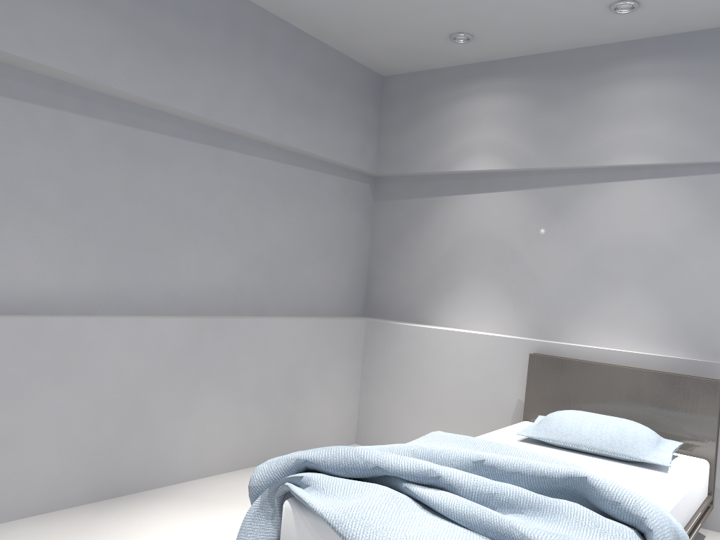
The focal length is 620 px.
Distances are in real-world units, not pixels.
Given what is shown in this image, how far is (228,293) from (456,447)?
67.3 inches

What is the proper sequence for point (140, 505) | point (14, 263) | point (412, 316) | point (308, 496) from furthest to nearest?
point (412, 316) → point (140, 505) → point (14, 263) → point (308, 496)

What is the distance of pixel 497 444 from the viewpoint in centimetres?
277

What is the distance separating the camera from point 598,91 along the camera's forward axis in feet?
12.6

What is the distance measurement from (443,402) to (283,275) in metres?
1.37

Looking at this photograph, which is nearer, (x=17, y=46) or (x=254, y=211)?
(x=17, y=46)

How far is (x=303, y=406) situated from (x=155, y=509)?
127cm

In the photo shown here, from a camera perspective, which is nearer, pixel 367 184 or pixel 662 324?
pixel 662 324

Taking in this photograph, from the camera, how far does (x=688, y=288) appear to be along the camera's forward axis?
11.5 ft

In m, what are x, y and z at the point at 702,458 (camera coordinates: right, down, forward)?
(1.76, 0.97, 3.21)

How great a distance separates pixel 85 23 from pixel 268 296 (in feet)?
6.21

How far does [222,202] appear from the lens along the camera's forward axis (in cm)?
371

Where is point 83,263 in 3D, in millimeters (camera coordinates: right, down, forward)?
(-1351, -33, 3045)

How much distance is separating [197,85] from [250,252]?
41.7 inches

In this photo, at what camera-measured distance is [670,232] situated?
11.8 ft

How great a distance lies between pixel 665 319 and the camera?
357 centimetres

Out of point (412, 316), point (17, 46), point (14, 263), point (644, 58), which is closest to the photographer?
point (17, 46)

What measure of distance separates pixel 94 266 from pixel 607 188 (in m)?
2.96

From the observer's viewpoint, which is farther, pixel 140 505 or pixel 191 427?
pixel 191 427

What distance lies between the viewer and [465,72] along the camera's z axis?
172 inches

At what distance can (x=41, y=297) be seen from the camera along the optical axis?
2.90 metres

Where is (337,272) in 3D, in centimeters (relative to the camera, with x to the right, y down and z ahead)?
(-17, 2, 459)

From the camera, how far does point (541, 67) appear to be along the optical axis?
13.3 feet
